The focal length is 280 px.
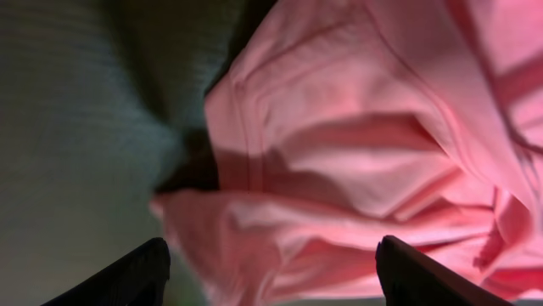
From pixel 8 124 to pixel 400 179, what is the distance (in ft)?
0.536

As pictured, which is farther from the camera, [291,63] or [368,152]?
[368,152]

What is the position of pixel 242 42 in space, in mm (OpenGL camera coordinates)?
(-11, 38, -93)

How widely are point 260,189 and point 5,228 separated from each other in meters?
0.124

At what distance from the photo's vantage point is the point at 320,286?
16.4 centimetres

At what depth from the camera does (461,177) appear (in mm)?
139

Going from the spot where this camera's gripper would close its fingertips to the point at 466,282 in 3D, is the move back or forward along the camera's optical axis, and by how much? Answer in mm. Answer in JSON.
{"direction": "back", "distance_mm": 33}

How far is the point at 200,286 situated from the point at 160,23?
0.169 meters

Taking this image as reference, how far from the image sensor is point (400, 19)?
95 millimetres

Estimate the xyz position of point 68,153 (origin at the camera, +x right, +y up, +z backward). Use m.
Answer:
(-0.083, 0.000, -0.110)

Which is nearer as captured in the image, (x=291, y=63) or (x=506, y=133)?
(x=291, y=63)

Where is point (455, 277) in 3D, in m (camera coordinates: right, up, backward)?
(0.043, -0.029, -0.064)

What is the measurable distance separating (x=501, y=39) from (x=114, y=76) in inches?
5.62

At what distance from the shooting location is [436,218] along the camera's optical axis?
0.506 feet

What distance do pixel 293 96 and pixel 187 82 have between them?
0.040 meters

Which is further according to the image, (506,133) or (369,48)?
(506,133)

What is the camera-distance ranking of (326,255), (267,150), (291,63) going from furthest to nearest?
(326,255) > (267,150) > (291,63)

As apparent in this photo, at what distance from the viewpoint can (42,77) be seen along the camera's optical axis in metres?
0.091

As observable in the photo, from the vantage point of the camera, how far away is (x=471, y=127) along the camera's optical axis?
0.122 meters

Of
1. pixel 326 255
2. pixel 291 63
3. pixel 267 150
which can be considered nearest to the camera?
pixel 291 63

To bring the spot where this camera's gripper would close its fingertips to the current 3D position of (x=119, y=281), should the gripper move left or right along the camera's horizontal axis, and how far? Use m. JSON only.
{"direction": "left", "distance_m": 0.036}

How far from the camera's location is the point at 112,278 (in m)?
0.065

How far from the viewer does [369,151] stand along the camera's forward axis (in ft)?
0.400

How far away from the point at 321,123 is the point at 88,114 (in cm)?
9.0

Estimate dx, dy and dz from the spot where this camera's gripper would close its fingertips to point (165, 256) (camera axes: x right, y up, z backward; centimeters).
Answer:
(-3.6, -0.1, 0.2)

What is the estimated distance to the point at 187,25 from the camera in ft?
0.288

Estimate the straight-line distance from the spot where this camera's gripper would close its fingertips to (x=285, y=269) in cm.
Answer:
6.8
